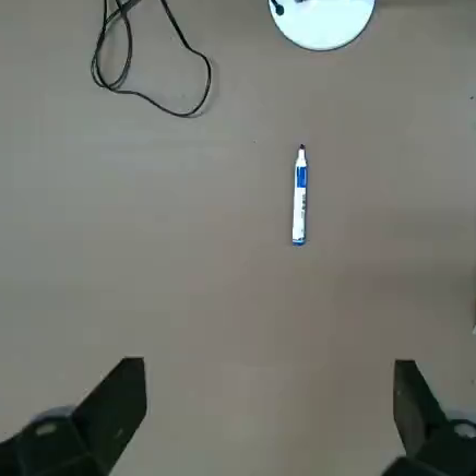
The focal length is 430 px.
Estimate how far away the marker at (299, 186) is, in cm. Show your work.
Physical size ≈ 13.8 cm
Opposite edges: (298, 245), (301, 144)
Size in the image = √((301 − 298)² + (245 − 144)²) = 101 px
Depth = focal length × physical size ÷ size in the image = 430 × 13.8 ÷ 101 = 58.8 cm
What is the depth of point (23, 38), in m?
0.57
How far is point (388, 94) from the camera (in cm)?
56.9
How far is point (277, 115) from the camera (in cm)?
57.6
